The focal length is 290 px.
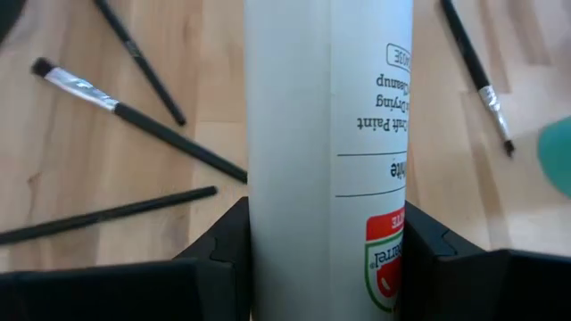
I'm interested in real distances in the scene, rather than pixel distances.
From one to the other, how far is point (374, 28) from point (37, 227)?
0.171 metres

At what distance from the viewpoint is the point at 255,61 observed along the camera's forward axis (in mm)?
71

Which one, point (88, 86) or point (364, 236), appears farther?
point (88, 86)

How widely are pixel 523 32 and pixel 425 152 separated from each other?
147mm

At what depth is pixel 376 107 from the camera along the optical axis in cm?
6.7

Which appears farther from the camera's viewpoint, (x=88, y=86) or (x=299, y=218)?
(x=88, y=86)

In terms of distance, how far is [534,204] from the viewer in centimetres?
18.7

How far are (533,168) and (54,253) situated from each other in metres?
0.288

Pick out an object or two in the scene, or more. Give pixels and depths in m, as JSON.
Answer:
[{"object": "white paint bottle", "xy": [326, 152], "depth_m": 0.066}]

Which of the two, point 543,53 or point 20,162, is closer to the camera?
point 20,162

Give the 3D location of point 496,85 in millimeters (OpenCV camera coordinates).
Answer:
(153, -57, 210)

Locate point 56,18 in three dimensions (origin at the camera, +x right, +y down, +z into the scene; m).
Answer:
(-0.138, -0.087, 0.171)

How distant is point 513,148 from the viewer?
0.629ft

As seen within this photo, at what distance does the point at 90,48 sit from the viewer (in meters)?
0.169

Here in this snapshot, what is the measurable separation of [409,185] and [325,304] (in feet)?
0.419

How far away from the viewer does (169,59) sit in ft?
0.575

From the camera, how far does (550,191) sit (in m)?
0.192

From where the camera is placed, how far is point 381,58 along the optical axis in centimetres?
6.6
